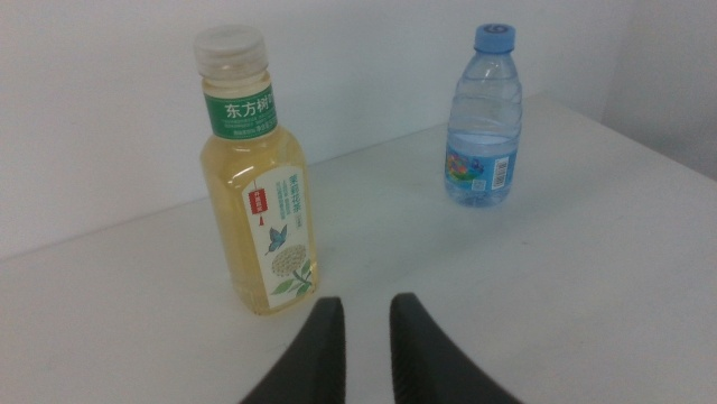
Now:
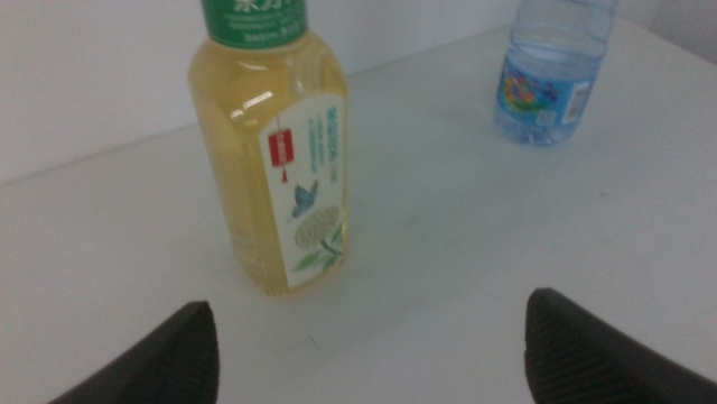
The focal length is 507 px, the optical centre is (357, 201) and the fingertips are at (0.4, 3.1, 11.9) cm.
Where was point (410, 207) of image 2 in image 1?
[371, 253]
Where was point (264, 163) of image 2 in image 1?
[247, 212]
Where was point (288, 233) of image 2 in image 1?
[266, 264]
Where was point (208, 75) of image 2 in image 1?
[213, 158]
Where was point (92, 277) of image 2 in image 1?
[130, 302]
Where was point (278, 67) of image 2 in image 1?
[257, 149]
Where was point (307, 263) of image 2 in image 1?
[283, 288]
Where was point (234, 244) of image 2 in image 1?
[233, 279]
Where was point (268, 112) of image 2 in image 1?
[249, 178]
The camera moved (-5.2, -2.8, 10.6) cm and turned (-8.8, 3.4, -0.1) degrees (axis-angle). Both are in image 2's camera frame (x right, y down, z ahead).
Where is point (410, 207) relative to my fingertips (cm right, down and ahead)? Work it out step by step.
Same point in image 1: (371, 253)
Lens distortion: small
Without the rotation = (371, 253) rotated by (8.8, -3.4, 0.1) degrees = (341, 175)
Disparity in x = 341 - 410 = -69 px
Pixels from centre = 341 - 357 = -16 px
Depth = (focal length · move right - pixels from centre · move ahead) / disparity = (507 · (-5.2) - (-16) · 10.6) / (-69) = (-2636.4 - (-169.6)) / (-69) = -2466.8 / (-69) = 35.8 cm
Right of the camera = (x - centre x) · depth / focal length = (410 - 357) · 35.8 / 507 = 3.7 cm
Down from the camera = (y - centre y) · depth / focal length = (207 - 201) · 35.8 / 507 = 0.4 cm
Offset = (right, down, depth) - fingertips = (3.7, 0.4, 35.8) - (0.4, 3.1, 11.9) = (3.3, -2.7, 23.9) cm
Would closing now pinch that exact spot? no
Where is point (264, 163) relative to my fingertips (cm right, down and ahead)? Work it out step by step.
Same point in image 1: (247, 212)
Lens distortion: small
Without the rotation = (247, 212) rotated by (8.8, -3.4, 0.1) degrees = (214, 133)
Disparity in x = 214 - 264 = -50 px
Pixels from centre = 214 - 357 = -143 px
Depth = (focal length · move right - pixels from centre · move ahead) / disparity = (507 · (-5.2) - (-143) · 10.6) / (-50) = (-2636.4 - (-1515.8)) / (-50) = -1120.6 / (-50) = 22.4 cm
Right of the camera = (x - centre x) · depth / focal length = (264 - 357) · 22.4 / 507 = -4.1 cm
Down from the camera = (y - centre y) · depth / focal length = (163 - 201) · 22.4 / 507 = -1.7 cm
Offset = (right, down, depth) - fingertips = (-4.1, -1.7, 22.4) - (0.4, 3.1, 11.9) = (-4.5, -4.8, 10.5) cm
Would closing now pinch that exact spot? no
